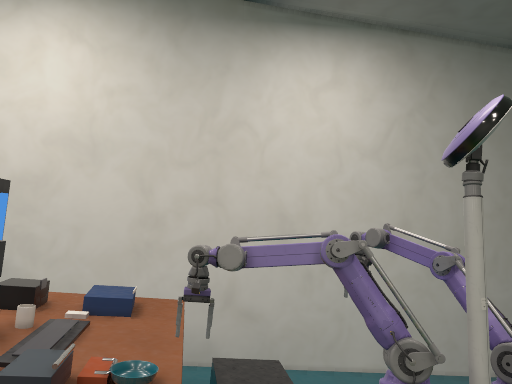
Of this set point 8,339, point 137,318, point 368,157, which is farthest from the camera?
point 368,157

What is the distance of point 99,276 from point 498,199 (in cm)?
399.0

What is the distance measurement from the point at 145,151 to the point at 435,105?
9.580 feet

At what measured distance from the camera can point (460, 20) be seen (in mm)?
3878

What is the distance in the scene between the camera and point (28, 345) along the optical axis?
1.476 metres

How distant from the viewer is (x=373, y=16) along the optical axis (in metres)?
3.954

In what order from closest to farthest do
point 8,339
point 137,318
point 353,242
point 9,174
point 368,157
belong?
point 353,242 < point 8,339 < point 137,318 < point 9,174 < point 368,157

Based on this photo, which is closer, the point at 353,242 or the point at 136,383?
the point at 353,242

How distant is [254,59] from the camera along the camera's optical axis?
12.704 feet

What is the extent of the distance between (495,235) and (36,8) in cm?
489.2

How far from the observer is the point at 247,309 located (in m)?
3.730

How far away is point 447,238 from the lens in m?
4.100

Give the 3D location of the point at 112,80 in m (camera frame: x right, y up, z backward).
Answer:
(-1.285, 0.999, -3.645)

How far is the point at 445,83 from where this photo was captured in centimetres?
419.3

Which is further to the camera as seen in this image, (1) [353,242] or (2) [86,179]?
(2) [86,179]

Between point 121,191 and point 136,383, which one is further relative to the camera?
point 121,191

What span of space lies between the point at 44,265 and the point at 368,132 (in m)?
3.206

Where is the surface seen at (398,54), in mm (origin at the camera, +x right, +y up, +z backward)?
(1444, 1394, -4124)

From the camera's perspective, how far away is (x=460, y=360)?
4050 mm

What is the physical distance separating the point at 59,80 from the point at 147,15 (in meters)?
0.983

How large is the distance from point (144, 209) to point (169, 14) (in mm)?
1813

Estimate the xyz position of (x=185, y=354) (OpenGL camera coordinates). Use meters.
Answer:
(-0.627, -1.445, -3.618)

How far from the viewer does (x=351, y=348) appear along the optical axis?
3.872m
